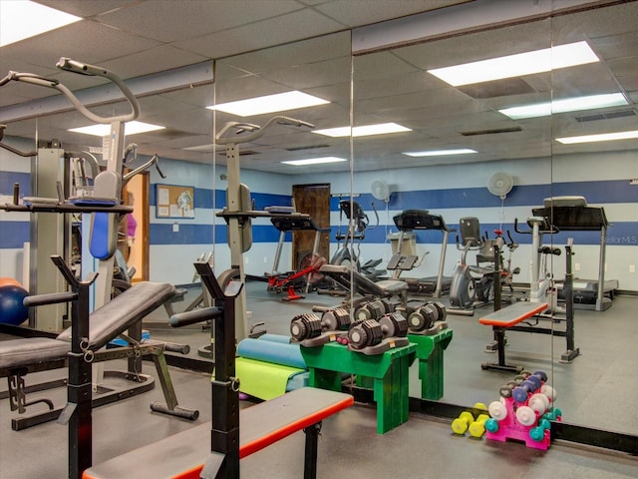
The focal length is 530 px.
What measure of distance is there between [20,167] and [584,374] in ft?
23.7

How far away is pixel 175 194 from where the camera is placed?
7363 millimetres

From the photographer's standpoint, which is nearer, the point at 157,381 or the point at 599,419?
the point at 599,419

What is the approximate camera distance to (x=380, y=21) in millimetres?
3617

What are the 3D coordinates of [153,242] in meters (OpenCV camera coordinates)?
(-2.32, 0.05, 7.42)

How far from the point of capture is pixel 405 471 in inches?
102

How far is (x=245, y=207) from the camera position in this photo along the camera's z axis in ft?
13.8

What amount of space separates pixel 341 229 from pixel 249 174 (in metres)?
0.98

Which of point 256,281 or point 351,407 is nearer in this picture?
point 351,407

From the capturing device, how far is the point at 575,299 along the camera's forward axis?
184 inches

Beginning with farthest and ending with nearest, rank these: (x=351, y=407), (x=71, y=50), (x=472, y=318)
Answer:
(x=472, y=318), (x=71, y=50), (x=351, y=407)

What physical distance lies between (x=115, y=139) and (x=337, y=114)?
5.96ft

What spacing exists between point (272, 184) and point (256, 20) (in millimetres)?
1938

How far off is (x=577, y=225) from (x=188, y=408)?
2922mm

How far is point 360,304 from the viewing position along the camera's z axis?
421cm

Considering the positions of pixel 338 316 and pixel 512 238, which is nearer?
pixel 338 316

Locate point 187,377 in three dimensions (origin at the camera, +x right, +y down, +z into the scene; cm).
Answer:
(-107, 113, 435)

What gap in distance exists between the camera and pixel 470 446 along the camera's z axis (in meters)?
2.92

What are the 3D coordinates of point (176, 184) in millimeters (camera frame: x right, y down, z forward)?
(-1957, -762, 7320)

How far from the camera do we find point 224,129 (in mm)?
4348

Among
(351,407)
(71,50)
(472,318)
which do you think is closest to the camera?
(351,407)

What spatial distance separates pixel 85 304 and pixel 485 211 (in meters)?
3.40

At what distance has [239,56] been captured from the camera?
172 inches
